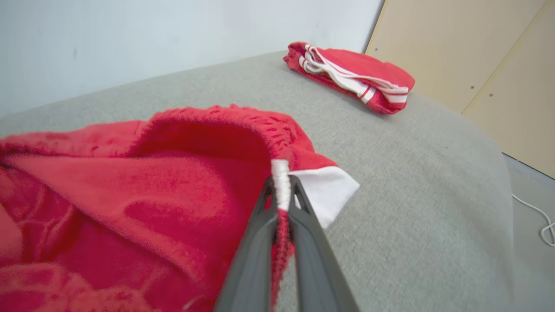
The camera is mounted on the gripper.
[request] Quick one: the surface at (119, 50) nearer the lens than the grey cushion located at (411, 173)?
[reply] no
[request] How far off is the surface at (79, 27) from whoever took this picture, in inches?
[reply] The surface at (79, 27) sits about 12.6 in away.
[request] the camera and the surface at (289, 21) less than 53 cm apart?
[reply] no
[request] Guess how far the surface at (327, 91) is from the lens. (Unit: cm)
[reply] Maybe 31.4 cm.
